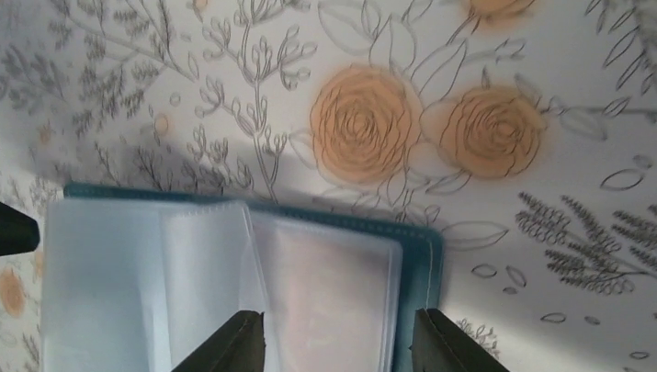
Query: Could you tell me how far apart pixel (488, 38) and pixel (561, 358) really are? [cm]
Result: 9.1
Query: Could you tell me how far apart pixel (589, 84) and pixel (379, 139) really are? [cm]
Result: 5.9
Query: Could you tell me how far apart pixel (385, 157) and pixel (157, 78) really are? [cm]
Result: 11.3
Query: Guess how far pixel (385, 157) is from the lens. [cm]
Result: 12.7
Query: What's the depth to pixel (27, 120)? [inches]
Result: 9.1
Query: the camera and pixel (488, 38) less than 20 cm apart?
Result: yep
